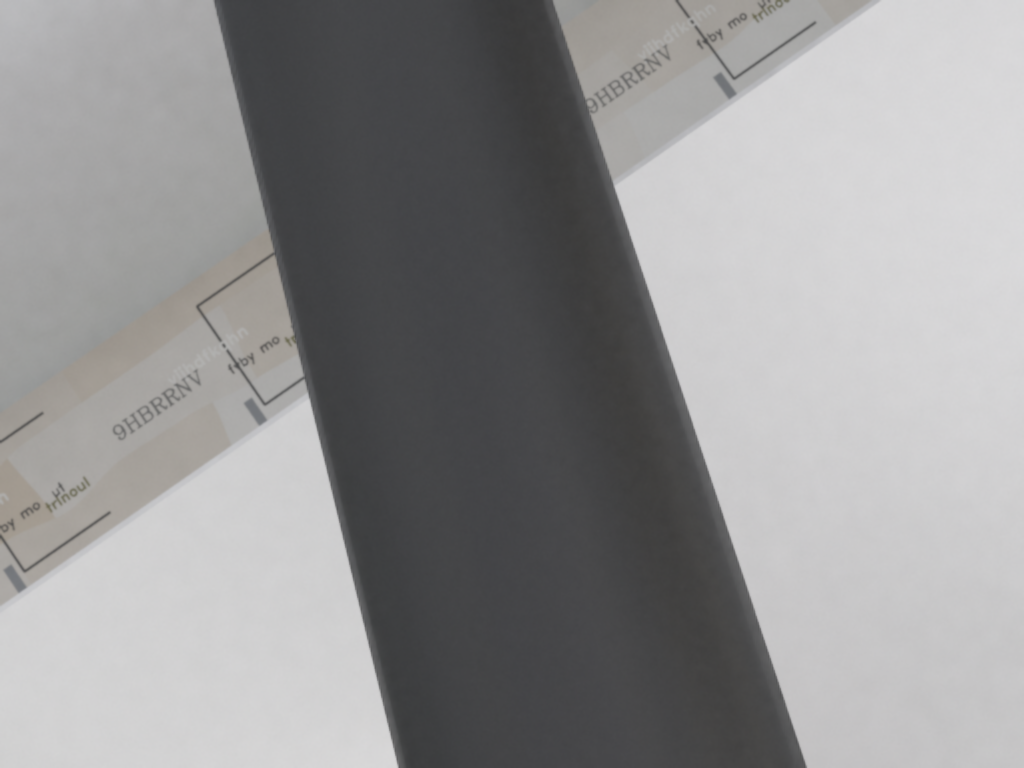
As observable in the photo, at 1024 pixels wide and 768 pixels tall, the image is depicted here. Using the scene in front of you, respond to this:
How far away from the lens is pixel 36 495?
1268 mm

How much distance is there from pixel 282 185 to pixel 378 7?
4.1cm

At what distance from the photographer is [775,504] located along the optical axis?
0.532 meters

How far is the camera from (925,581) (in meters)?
0.529

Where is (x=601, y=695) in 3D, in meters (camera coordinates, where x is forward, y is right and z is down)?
(0.300, 0.015, 0.053)

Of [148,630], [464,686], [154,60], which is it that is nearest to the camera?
[464,686]

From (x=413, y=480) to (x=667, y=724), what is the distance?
0.065 metres

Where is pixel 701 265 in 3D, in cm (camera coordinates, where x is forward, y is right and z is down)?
(53.9, 5.8, -3.6)

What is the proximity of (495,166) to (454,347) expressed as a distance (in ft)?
0.130

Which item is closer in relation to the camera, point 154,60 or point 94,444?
point 154,60

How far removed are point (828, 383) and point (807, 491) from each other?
0.110 feet

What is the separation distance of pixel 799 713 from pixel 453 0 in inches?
10.34

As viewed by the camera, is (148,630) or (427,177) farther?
(148,630)

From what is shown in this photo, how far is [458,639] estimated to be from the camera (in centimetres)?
31.1

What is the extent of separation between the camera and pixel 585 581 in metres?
0.308

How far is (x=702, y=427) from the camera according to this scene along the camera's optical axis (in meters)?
0.535

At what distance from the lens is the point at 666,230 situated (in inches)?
21.28

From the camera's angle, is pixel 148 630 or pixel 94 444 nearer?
pixel 148 630

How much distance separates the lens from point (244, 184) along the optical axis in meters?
1.150

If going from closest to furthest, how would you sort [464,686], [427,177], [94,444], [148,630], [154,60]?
[464,686], [427,177], [148,630], [154,60], [94,444]

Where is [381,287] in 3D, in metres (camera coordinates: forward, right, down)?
(0.336, -0.025, -0.018)

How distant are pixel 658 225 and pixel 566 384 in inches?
8.84

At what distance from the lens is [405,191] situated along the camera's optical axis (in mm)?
340
